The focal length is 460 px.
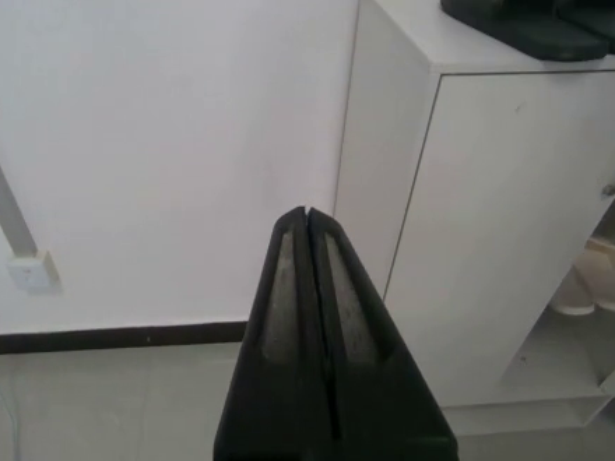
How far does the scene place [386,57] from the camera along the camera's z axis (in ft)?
1.583

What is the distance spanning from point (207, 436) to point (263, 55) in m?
0.649

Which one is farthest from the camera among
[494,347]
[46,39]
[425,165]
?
[494,347]

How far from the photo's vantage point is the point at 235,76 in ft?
2.021

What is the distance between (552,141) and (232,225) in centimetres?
49.0

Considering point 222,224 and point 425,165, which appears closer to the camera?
point 425,165

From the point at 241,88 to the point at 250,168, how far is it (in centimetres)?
12.6

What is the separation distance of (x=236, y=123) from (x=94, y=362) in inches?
23.14

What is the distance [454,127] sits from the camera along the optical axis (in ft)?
1.334

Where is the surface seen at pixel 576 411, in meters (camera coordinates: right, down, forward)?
(0.526, 0.356, 0.914)

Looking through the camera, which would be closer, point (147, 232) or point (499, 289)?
point (499, 289)

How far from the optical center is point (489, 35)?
0.421 meters

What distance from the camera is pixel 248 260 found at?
82.1cm

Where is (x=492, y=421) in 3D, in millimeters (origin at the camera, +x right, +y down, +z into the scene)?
(359, 373, 896)

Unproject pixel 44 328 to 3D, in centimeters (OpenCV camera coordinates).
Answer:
(-52.5, 19.6, 85.0)

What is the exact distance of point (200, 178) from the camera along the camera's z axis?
0.701 metres

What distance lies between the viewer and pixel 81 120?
61.4 cm

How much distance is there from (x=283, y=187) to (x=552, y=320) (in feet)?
1.982

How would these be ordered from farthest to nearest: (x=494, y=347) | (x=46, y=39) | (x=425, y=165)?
(x=494, y=347), (x=46, y=39), (x=425, y=165)

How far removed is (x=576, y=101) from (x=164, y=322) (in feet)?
2.519

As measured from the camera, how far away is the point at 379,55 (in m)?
0.502

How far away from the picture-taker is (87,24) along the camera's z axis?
1.779ft

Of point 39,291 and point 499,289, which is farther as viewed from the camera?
point 39,291
